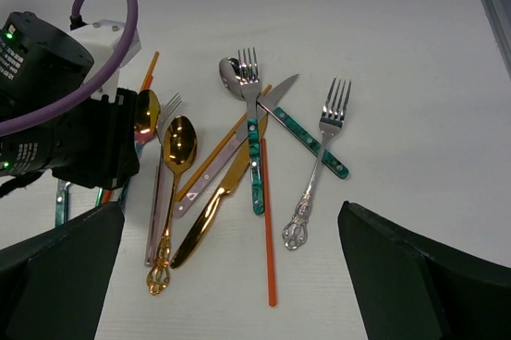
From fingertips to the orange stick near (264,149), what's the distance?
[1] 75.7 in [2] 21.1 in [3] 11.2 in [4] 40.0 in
3
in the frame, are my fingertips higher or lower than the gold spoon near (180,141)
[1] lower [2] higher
1
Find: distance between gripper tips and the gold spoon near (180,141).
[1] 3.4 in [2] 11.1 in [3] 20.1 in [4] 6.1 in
2
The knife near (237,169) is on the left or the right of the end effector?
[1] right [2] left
1
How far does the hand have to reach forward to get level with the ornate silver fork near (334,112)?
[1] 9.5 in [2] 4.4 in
1
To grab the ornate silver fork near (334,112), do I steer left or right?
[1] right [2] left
1
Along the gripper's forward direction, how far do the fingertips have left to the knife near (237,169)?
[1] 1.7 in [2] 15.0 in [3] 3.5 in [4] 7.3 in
4
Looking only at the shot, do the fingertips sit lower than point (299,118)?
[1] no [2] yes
2
